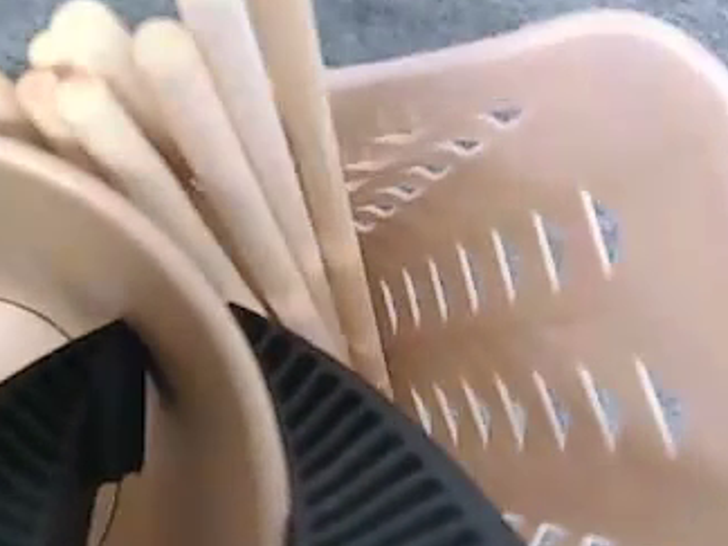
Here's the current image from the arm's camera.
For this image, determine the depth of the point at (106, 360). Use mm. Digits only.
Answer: 118
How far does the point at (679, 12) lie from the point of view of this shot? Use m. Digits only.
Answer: 0.332
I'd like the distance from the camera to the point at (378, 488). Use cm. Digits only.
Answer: 10.0
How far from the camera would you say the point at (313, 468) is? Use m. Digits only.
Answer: 0.102
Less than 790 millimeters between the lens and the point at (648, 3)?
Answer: yes
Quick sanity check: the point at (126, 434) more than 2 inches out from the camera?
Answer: yes
